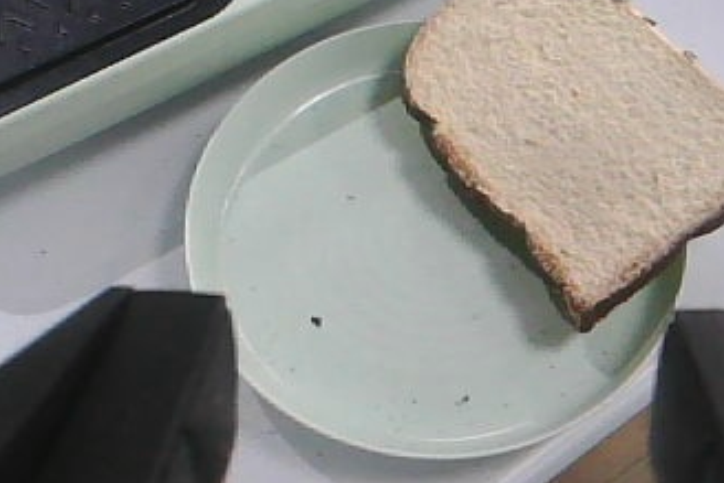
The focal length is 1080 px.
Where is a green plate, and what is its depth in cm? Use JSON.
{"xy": [402, 334], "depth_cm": 39.3}
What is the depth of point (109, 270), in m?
0.406
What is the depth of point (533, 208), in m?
0.397
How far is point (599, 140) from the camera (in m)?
0.411
